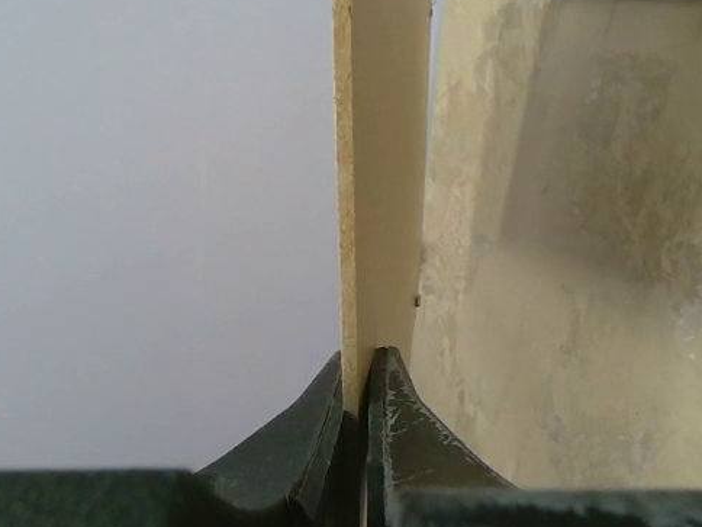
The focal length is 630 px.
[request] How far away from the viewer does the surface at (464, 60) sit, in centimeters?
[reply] 62.3 cm
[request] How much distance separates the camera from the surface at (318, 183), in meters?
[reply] 0.676 m
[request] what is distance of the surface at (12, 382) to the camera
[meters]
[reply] 0.603 m
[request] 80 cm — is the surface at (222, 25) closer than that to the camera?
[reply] Yes
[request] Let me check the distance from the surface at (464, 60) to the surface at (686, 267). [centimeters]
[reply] 31.9 cm
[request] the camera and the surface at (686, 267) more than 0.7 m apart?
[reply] No
